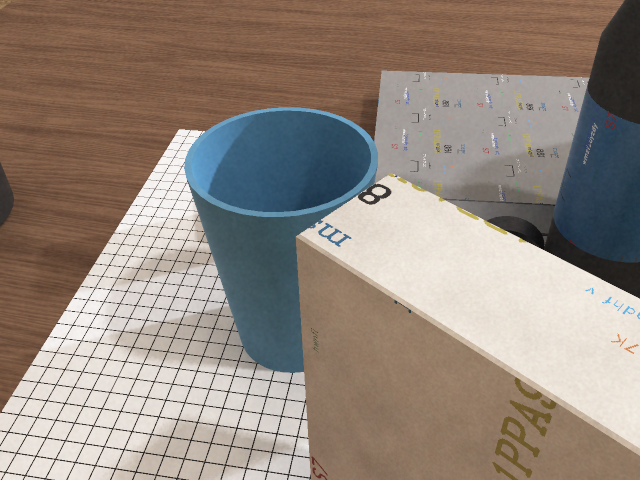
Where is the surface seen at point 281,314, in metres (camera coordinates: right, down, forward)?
(-0.017, 0.033, 0.293)

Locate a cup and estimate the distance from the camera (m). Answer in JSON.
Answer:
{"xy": [273, 179], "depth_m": 0.326}

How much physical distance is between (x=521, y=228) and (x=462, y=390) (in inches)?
8.59

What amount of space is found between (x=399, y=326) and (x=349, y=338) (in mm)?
23

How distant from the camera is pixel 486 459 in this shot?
0.510 feet

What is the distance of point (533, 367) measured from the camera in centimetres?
13.4

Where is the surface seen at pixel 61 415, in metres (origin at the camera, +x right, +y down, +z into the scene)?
(-0.122, 0.083, 0.313)

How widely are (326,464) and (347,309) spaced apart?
3.34 inches

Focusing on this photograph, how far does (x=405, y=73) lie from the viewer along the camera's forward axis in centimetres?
51.1

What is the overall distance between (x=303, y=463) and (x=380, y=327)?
154 mm

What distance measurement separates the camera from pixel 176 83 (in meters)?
0.560

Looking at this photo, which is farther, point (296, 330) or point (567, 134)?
point (567, 134)

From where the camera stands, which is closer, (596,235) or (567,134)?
(596,235)

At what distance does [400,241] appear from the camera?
16.4cm

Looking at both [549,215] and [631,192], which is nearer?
[631,192]

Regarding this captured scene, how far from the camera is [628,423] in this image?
0.124 m

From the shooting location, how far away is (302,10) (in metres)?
0.671

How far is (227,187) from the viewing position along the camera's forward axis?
12.30 inches
